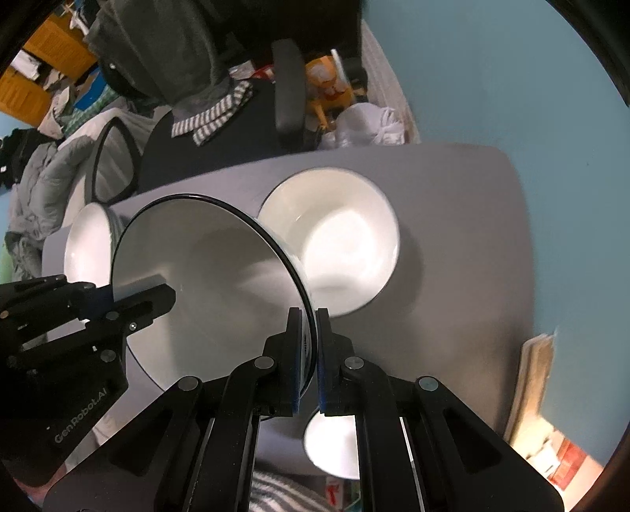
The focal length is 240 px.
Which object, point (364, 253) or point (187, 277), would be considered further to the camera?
point (364, 253)

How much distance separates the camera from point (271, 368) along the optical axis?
70mm

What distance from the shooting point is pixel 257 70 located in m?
0.764

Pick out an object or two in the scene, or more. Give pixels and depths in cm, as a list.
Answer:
- white bowl (334, 236): 21.5 cm

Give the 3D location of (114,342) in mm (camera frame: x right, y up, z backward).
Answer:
(-77, -35, -71)

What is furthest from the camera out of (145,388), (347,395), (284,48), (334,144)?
(334,144)

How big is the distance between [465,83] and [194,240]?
390 millimetres

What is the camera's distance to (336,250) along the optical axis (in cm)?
21.4

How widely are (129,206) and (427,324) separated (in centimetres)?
39.0

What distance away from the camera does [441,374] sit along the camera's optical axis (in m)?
0.191

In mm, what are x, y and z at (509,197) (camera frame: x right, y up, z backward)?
(222, 62, -189)

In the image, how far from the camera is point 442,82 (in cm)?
28.7

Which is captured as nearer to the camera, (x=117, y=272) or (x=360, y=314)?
(x=117, y=272)

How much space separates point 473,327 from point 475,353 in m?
0.029

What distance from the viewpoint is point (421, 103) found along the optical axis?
15.96 inches

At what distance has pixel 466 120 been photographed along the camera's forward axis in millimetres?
263

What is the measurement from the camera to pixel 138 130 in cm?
85.9

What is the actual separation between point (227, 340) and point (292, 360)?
78 millimetres
